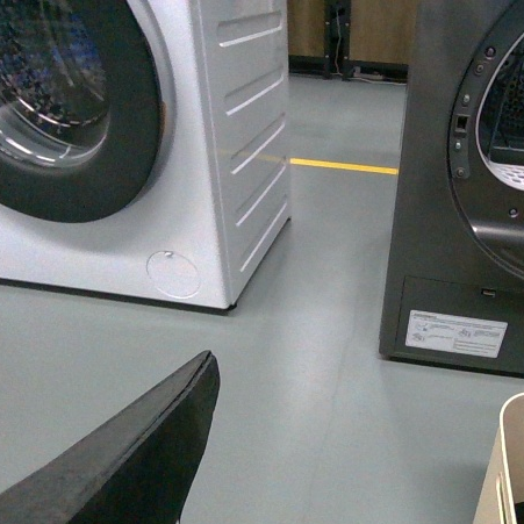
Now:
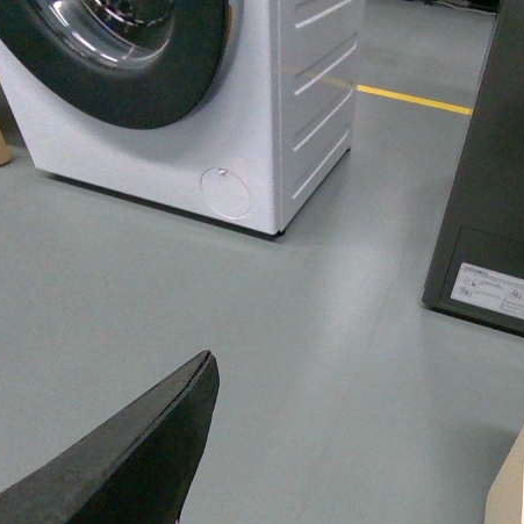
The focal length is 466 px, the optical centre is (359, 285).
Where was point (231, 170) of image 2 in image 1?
[177, 251]
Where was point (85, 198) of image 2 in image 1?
[25, 296]
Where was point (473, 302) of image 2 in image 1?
[427, 346]
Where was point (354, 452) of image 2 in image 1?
[334, 512]
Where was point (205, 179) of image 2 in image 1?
[151, 263]
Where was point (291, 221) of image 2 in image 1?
[241, 293]
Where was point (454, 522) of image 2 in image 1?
out of view
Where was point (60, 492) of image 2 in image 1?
on the gripper
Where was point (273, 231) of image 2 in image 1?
[225, 306]
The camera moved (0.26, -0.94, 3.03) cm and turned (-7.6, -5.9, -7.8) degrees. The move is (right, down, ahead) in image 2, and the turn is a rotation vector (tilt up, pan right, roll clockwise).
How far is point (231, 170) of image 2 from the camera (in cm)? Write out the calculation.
In image 1: (177, 251)
Lens distortion: small
Without the rotation = (177, 251) rotated by (7.6, 5.9, 7.8) degrees = (237, 169)
Disparity in x = 237 − 231 = 6 px, too small to triangulate
Depth by eye ≈ 90.8 cm
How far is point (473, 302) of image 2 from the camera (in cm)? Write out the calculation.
In image 1: (427, 346)
Lens distortion: small
Without the rotation = (427, 346) rotated by (7.6, 5.9, 7.8) degrees = (471, 297)
Disparity in y = 297 − 302 = -5 px, too small to triangulate
Depth by eye ≈ 83.6 cm
